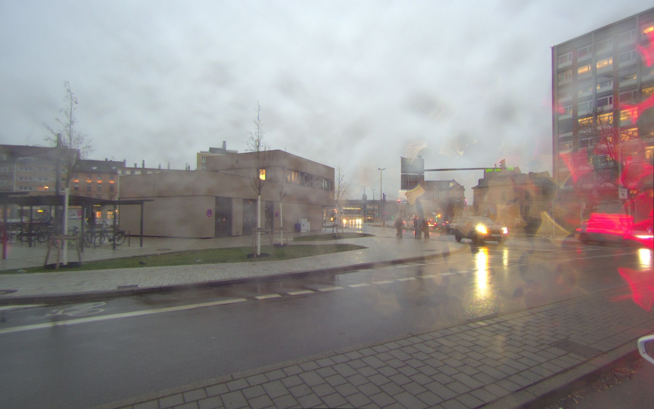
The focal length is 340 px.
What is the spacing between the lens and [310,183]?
3739cm

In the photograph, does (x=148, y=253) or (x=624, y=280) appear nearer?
(x=624, y=280)

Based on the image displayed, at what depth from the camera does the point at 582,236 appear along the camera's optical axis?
75.1ft

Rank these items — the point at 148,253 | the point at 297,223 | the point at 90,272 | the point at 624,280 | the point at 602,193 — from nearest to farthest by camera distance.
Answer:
the point at 624,280
the point at 90,272
the point at 148,253
the point at 602,193
the point at 297,223

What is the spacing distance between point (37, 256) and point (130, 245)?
4.76 metres

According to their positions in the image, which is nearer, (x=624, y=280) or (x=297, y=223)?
(x=624, y=280)

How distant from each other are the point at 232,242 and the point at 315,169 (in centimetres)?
1968

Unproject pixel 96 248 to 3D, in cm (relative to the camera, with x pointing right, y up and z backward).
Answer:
(-1129, -194, -1626)

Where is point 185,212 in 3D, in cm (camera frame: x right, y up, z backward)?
(-1012, -37, -2357)

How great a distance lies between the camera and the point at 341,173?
26385 millimetres

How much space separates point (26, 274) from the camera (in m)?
8.79

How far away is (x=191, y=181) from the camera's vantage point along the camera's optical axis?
2332 centimetres

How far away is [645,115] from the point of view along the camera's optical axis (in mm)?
10205

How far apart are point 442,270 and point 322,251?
20.7 feet

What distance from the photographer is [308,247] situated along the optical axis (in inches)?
644

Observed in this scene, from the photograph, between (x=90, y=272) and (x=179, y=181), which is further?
(x=179, y=181)

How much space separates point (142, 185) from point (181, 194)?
13.7 ft

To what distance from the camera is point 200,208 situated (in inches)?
904

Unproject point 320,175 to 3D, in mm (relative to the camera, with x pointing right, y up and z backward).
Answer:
(-1028, 3644, -39711)

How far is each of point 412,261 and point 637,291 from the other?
5767 mm

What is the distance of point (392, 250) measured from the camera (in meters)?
13.8

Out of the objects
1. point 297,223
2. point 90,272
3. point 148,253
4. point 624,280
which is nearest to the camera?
point 624,280

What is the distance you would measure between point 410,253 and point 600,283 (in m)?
6.31
